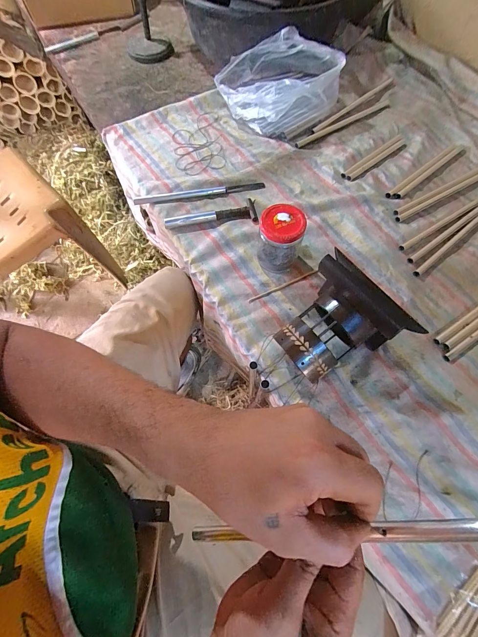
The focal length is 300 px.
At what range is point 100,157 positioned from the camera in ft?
3.61

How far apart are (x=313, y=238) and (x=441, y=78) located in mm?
499

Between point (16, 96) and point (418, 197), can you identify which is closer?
point (418, 197)

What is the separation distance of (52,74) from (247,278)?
52.74 inches

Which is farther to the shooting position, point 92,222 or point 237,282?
point 92,222

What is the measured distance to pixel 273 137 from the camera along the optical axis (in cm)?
62.5

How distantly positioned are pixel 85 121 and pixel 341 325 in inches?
61.07

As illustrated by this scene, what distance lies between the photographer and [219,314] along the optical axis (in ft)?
1.55

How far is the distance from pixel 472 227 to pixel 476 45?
0.43 meters

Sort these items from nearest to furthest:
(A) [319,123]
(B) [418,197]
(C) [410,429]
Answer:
(C) [410,429]
(B) [418,197]
(A) [319,123]

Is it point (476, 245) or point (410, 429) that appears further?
point (476, 245)

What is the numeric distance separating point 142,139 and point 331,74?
0.39 metres

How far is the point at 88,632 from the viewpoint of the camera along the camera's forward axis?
0.25 metres

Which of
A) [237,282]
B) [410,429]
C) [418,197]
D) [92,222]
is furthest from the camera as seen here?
[92,222]

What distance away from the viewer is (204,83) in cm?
70.2

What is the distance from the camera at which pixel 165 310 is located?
1.657 feet

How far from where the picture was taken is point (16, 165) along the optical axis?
2.626ft

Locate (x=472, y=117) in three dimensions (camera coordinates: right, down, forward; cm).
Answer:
(48.5, -41.8, 62.4)

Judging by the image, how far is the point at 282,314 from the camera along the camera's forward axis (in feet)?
1.54

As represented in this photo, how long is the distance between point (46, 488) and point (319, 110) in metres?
0.77

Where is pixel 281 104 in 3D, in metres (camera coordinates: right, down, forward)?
(0.083, -0.417, 0.586)

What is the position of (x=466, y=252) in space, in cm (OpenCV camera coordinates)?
(37.6, -10.9, 49.8)

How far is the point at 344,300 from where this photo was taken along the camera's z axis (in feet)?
1.21
